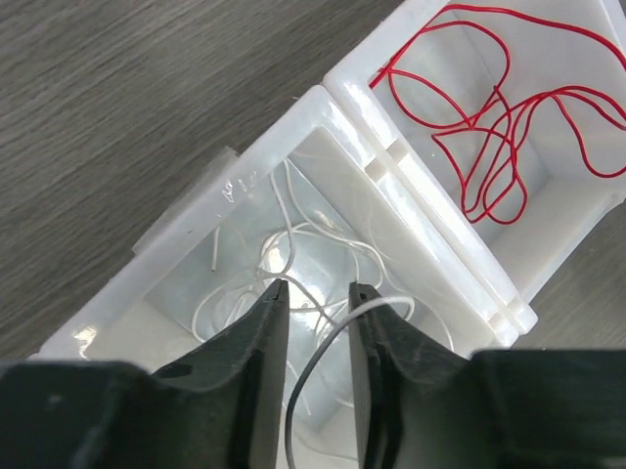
closer to camera (the surface at x=159, y=140 vs the surface at x=338, y=142): The surface at x=338, y=142.
closer to camera (the surface at x=281, y=221 vs the surface at x=156, y=29): The surface at x=156, y=29.
distance camera to the surface at x=589, y=105: 7.9 inches.
estimated depth of the surface at x=52, y=287: 7.8 inches.
the surface at x=151, y=72 depth from viewpoint: 7.5 inches.
